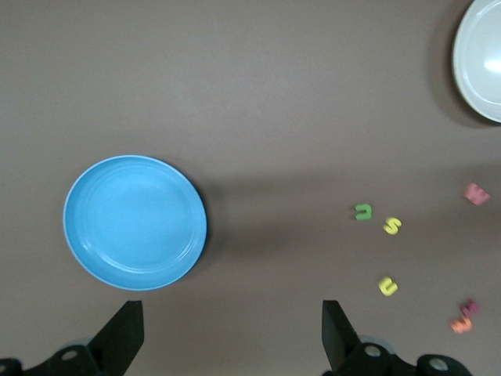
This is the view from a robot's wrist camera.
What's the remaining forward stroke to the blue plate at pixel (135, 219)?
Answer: Roughly 27.6 centimeters.
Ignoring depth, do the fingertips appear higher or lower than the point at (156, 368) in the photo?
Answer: Higher.
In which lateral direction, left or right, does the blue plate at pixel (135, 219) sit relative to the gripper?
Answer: Left.
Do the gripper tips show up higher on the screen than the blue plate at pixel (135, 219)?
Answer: No.
